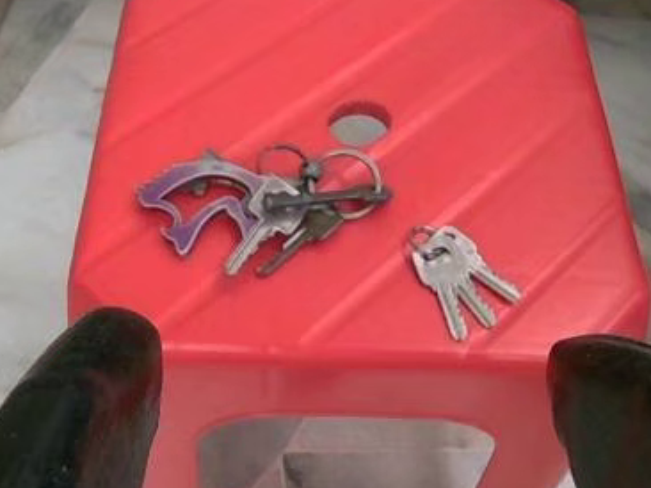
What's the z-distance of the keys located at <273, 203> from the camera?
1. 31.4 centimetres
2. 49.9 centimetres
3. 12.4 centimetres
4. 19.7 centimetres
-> 1
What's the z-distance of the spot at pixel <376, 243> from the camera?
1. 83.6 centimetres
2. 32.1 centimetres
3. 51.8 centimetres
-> 2
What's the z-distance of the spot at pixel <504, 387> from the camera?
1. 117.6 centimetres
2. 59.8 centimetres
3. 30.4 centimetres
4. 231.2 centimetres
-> 3
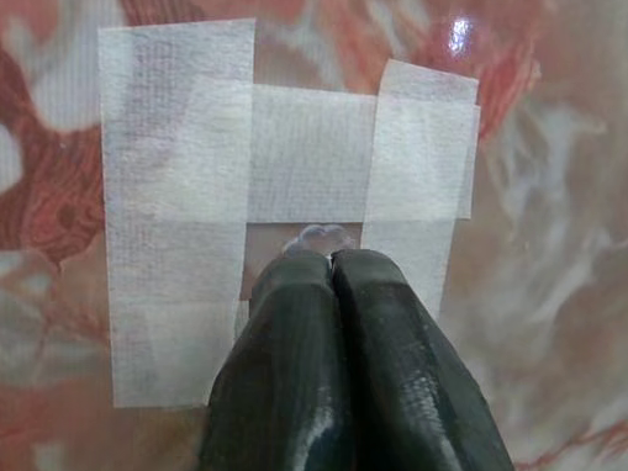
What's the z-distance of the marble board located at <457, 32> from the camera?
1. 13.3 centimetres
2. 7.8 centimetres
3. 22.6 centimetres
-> 1
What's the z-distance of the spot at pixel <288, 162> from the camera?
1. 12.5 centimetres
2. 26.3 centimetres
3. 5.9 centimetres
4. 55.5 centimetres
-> 1
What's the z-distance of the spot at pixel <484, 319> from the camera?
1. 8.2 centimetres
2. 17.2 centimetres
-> 2
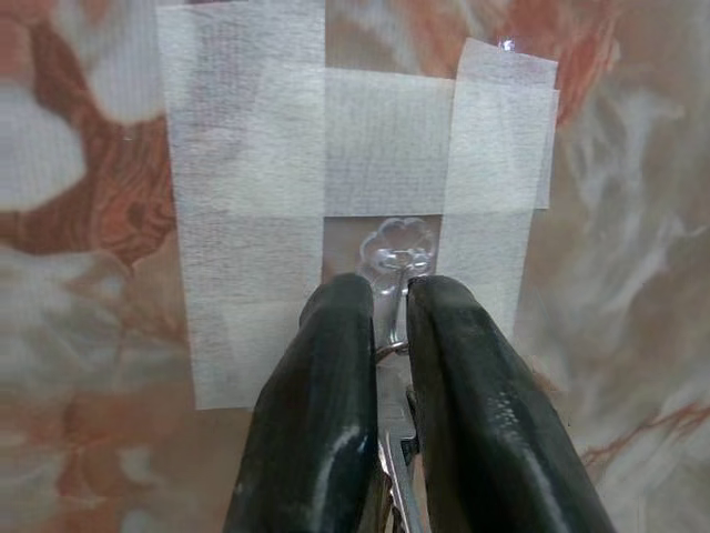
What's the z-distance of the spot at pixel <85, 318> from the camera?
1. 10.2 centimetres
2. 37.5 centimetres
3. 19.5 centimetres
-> 1
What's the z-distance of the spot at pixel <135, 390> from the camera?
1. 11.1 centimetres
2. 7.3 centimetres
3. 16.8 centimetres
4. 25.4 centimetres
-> 1
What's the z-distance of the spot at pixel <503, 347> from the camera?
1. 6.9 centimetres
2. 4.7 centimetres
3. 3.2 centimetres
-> 1
